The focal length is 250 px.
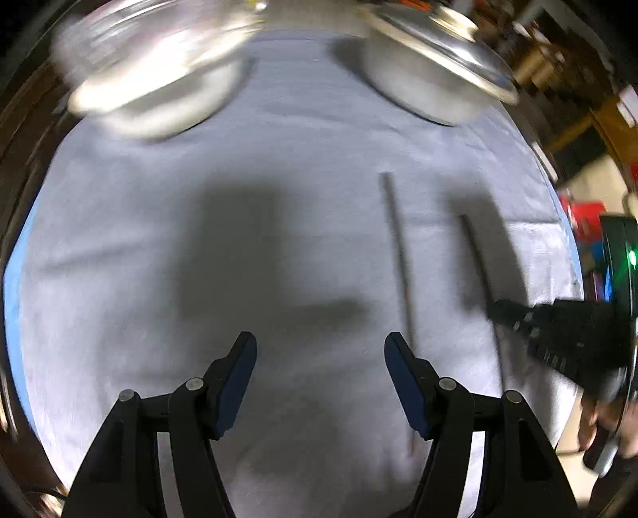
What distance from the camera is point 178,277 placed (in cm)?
14.5

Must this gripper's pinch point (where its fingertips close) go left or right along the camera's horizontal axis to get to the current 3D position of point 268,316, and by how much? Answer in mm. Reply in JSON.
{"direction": "left", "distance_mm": 31}

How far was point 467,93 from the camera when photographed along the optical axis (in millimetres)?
163

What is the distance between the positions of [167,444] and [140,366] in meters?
0.060

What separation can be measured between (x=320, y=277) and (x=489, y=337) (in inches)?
6.31

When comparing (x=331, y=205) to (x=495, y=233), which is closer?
(x=331, y=205)

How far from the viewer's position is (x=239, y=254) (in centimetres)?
15.5

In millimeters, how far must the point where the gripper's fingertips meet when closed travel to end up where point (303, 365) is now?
30

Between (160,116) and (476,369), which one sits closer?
(160,116)

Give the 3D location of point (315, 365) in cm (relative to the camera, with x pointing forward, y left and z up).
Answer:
(14.8, 0.2, -5.8)

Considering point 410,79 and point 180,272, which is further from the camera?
point 410,79

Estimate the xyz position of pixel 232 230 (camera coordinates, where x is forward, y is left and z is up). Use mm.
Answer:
(158, 59, 29)

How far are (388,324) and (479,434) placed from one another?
0.504 feet

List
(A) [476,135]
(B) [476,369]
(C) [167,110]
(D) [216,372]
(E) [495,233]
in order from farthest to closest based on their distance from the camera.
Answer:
(A) [476,135]
(E) [495,233]
(B) [476,369]
(C) [167,110]
(D) [216,372]

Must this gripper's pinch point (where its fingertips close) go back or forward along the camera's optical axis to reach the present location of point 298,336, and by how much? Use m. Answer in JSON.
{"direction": "forward", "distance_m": 0.020}

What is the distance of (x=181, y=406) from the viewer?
0.060m

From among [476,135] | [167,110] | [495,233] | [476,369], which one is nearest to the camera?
[167,110]

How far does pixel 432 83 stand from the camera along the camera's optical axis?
0.169 meters

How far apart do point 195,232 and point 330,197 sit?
101 mm

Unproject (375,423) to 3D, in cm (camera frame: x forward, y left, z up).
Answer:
(14.5, -4.0, -10.5)

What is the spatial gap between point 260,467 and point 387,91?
36.9 centimetres

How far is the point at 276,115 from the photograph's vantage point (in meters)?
0.187

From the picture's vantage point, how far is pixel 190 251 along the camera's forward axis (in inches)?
5.90

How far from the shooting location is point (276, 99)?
0.193 m

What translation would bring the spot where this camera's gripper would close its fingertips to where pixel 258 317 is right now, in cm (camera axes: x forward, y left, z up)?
(1.8, 3.7, 0.7)

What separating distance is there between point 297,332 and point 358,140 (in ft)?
0.553

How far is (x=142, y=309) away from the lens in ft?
0.443
